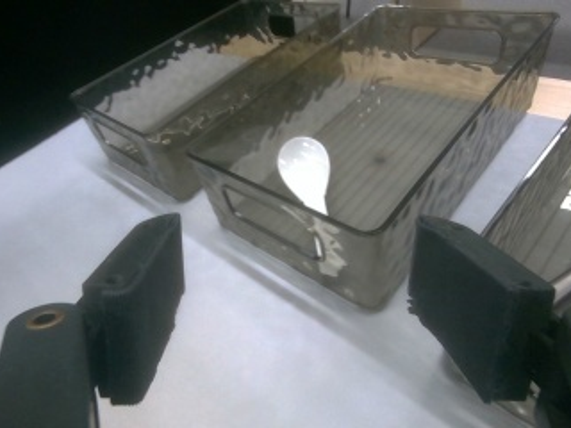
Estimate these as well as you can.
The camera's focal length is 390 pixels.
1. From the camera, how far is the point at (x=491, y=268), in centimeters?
Approximately 6.9 cm.
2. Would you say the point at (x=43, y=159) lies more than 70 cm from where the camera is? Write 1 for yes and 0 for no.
0
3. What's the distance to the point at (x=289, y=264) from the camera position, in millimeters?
Somewhere near 273 mm.
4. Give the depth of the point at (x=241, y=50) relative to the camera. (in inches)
Roughly 20.4 in from the viewpoint.
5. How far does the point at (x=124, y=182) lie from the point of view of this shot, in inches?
I'd say 15.4 in.
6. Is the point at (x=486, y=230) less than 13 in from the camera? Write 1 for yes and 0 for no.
1
